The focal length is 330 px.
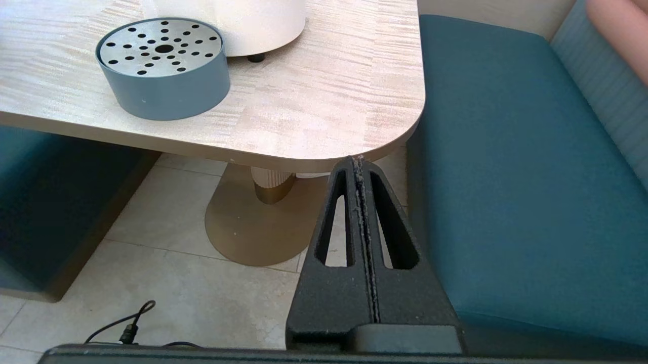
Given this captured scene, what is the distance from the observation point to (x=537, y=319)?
1.765ft

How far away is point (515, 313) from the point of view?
1.773 feet
